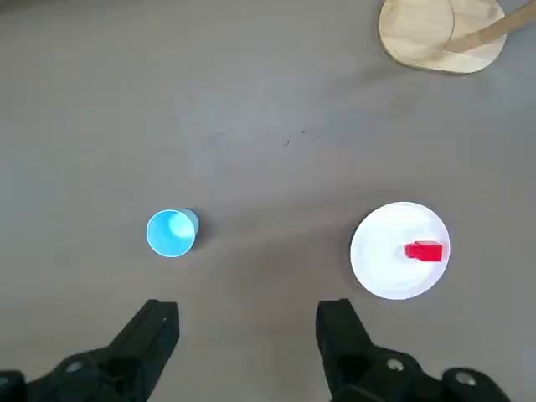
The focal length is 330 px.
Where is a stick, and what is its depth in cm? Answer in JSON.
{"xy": [494, 30], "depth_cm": 52.1}
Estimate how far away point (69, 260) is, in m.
0.594
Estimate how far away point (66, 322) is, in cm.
61.1
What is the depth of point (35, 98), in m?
0.553
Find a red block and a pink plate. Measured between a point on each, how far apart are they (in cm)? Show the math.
Red block: at (425, 250), depth ≈ 57.4 cm
Pink plate: at (384, 268), depth ≈ 59.9 cm
Gap in the image plane ≈ 7.3 cm
Depth gap = 59.9 - 57.4 = 2.5 cm
Total distance = √(gap in the image plane² + depth gap²) = √(7.3² + 2.5²) = 7.7 cm
